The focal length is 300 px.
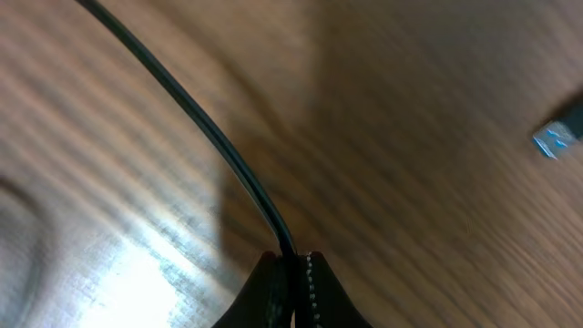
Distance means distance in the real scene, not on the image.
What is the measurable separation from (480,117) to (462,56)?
29 millimetres

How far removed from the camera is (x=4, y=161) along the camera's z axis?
0.109 meters

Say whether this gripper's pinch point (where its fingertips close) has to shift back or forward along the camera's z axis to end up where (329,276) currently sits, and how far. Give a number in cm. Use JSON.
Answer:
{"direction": "back", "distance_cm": 2.1}

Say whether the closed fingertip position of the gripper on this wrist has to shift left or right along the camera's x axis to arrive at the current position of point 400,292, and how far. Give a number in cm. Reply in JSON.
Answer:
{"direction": "right", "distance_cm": 5.0}

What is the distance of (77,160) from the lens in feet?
0.370

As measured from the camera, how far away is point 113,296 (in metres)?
0.117

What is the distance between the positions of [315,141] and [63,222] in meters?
0.104

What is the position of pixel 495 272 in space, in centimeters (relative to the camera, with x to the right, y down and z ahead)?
(9.8, 5.3, 14.2)

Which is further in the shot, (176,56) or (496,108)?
(496,108)

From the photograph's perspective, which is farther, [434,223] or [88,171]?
[434,223]

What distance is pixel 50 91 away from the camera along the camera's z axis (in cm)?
11.0

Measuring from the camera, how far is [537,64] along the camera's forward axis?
0.455 feet

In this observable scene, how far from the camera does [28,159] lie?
0.110 metres

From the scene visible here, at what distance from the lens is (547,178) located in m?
0.143

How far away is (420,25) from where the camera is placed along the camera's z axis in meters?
0.129

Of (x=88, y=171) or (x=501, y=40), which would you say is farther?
(x=501, y=40)

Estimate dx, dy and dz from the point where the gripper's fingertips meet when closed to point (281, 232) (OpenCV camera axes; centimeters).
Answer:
(-0.4, -0.7, 2.2)

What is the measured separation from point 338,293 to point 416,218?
0.082m

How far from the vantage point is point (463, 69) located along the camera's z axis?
133 mm

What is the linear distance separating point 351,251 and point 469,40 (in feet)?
0.358

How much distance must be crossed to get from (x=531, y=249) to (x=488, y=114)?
7.1 cm

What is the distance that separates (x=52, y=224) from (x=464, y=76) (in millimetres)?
183

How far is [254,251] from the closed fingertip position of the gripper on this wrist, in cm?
3.3

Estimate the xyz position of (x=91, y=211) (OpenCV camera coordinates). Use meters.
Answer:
(-0.079, 0.018, 0.114)

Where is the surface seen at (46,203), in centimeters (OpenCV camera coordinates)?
(-9.4, 1.5, 11.2)
